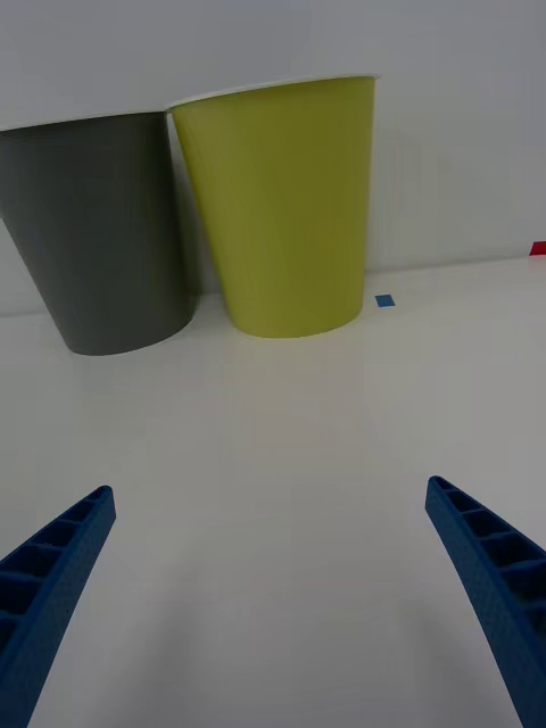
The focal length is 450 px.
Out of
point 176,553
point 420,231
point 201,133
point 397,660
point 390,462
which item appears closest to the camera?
point 397,660

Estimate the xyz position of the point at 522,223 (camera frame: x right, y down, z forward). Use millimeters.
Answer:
(334, -188, 587)

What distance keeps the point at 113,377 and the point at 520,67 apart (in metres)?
0.555

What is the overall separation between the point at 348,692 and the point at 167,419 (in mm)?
238

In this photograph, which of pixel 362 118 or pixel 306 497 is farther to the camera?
pixel 362 118

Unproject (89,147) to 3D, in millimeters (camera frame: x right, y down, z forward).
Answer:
(-158, -189, 383)

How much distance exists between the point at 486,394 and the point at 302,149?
0.811 feet

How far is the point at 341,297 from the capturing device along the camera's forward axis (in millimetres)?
463

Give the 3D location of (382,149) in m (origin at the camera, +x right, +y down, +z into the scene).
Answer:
(0.135, -0.261, 0.537)

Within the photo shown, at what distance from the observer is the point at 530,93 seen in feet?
1.657

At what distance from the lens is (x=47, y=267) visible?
1.440 ft

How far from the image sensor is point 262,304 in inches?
18.05

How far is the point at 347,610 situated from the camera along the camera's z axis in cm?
20.6

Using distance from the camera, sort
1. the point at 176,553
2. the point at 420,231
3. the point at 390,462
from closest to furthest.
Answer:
the point at 176,553
the point at 390,462
the point at 420,231

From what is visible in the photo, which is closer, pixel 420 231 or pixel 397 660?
pixel 397 660

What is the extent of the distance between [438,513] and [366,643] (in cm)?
9.0

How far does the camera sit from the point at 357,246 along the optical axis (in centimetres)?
45.1

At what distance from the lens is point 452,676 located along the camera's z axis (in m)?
0.177

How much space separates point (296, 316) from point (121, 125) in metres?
0.237

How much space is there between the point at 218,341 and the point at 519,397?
29.2 cm

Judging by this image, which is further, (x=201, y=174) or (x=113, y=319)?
(x=113, y=319)

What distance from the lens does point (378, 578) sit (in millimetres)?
218

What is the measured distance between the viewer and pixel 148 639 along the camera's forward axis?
0.673 feet
